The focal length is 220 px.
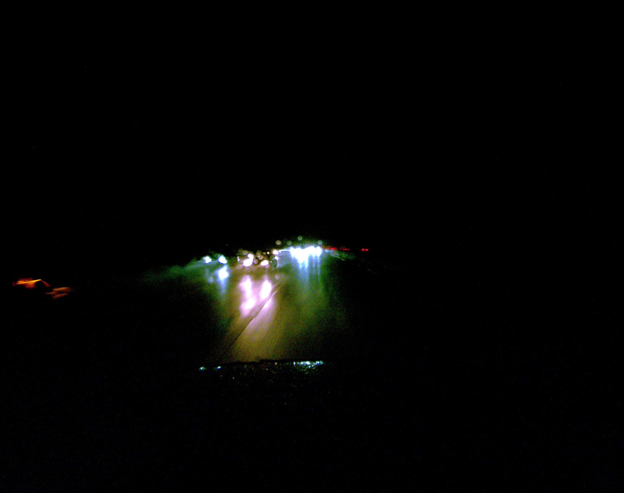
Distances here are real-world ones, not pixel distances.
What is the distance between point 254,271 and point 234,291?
5643 mm

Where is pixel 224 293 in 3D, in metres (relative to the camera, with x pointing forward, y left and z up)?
(8.37, 3.39, -1.71)

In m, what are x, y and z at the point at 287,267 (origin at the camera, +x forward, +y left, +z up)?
(18.52, 2.19, -1.53)

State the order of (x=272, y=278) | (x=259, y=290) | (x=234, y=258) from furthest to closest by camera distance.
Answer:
(x=234, y=258)
(x=272, y=278)
(x=259, y=290)

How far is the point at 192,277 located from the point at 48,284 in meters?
8.73

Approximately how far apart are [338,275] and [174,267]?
719 inches

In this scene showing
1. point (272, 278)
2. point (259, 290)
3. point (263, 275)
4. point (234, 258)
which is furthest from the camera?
point (234, 258)

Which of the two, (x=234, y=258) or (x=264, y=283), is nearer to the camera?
(x=264, y=283)

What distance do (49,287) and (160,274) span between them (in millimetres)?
12301

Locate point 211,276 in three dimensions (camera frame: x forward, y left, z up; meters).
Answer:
(13.76, 6.39, -1.73)

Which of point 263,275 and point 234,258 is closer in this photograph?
point 263,275

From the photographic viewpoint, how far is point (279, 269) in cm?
1667

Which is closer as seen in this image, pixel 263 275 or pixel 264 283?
pixel 264 283

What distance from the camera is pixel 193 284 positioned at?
1093cm

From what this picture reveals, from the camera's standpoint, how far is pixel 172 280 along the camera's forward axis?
12584mm

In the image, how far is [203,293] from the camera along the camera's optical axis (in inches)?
338

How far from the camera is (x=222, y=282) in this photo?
1132cm

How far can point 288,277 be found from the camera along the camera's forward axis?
40.4 ft

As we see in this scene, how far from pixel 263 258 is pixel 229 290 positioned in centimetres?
563

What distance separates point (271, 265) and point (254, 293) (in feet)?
22.4

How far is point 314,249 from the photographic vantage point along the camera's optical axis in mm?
73413

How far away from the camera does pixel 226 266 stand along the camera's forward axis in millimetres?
21049

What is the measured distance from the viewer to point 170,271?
17.7 metres
